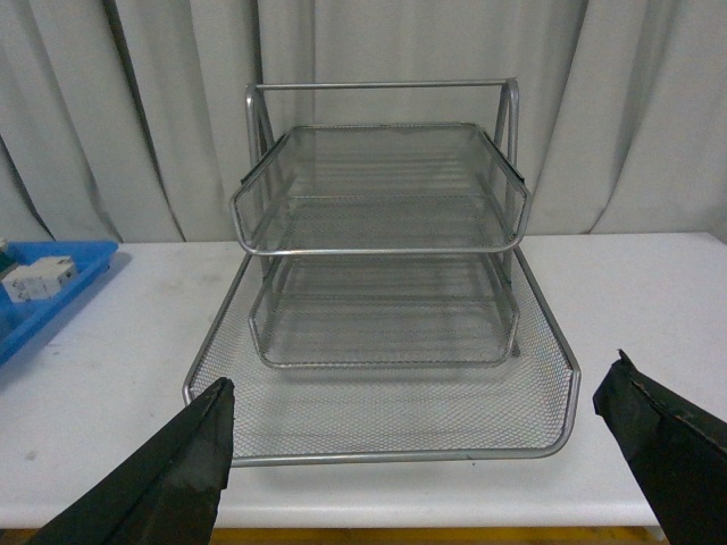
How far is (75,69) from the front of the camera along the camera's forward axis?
576mm

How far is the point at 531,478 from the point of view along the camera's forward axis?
1.176 ft

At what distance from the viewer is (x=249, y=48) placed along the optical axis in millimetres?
567

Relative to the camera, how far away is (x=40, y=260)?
645 millimetres

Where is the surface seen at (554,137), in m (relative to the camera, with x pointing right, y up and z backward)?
(0.262, 0.192, -0.617)

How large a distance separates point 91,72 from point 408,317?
51.4cm

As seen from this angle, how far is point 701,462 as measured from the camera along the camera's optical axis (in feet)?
0.241

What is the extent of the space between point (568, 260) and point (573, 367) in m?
0.438

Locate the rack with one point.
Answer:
[386, 261]

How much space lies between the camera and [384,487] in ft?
1.179

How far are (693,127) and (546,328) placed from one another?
473 mm

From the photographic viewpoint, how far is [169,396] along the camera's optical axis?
0.456m

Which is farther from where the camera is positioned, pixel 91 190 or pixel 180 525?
pixel 91 190

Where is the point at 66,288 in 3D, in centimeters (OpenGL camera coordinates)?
(-39.5, -1.5, -59.6)

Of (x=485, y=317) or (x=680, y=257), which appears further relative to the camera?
(x=680, y=257)

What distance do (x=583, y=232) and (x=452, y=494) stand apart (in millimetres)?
501

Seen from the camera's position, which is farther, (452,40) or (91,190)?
(91,190)

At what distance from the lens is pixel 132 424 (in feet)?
1.403
